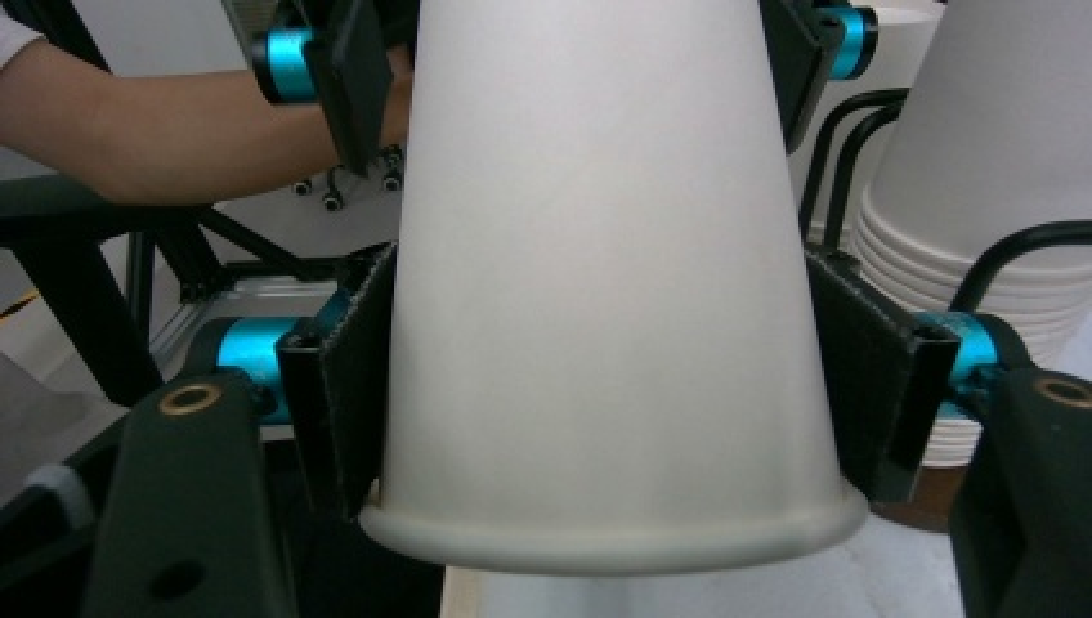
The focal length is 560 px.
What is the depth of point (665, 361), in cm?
7.0
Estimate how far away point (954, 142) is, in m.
0.16
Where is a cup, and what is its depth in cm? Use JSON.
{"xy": [593, 194], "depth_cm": 7.3}
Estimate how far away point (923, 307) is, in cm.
18.4
